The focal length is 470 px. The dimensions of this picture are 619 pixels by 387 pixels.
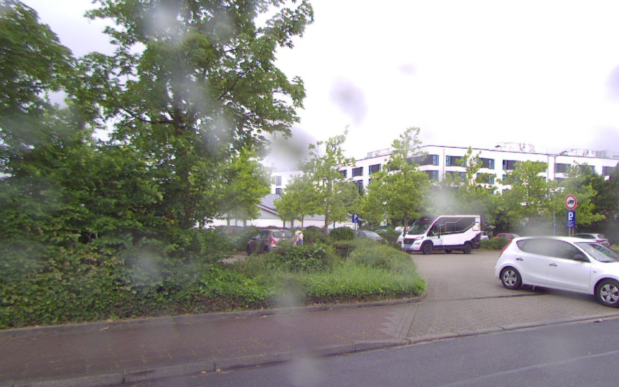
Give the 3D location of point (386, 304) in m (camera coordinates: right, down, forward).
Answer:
(1.56, 2.15, 9.33)

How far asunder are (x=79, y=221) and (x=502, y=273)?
10.5m

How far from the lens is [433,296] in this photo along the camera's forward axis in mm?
10212

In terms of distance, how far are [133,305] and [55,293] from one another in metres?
1.09

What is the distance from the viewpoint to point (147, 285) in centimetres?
765

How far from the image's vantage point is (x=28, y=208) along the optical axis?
305 inches

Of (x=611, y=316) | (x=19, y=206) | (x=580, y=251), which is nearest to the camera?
(x=19, y=206)

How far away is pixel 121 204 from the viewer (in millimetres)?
8174

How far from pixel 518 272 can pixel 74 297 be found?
10520 mm

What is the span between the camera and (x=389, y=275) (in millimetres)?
10309

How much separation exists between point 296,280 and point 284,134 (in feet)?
12.2

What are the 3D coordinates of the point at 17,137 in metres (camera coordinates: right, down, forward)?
(-4.62, -0.83, 7.76)

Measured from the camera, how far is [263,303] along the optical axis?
335 inches

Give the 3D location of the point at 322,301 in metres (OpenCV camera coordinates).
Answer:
(0.25, 2.00, 8.96)

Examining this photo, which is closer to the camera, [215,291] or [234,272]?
[215,291]

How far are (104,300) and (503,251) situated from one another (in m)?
10.2

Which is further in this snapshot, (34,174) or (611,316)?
(611,316)

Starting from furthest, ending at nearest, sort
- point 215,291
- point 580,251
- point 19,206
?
point 580,251
point 215,291
point 19,206

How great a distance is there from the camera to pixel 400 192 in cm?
3325

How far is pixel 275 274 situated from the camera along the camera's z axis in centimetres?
967

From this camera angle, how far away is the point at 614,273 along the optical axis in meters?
10.2

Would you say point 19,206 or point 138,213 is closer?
point 19,206

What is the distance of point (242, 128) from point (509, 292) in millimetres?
7641
